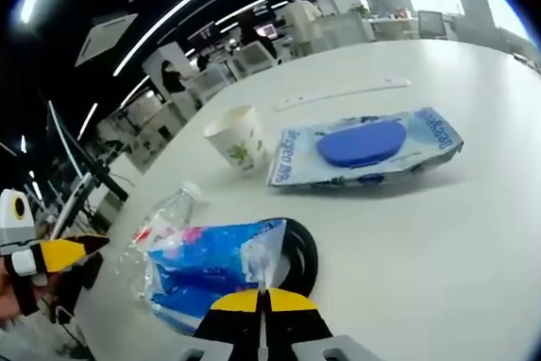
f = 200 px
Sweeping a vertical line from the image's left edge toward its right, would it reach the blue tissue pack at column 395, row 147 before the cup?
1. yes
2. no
2
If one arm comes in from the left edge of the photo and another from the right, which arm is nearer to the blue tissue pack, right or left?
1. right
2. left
1
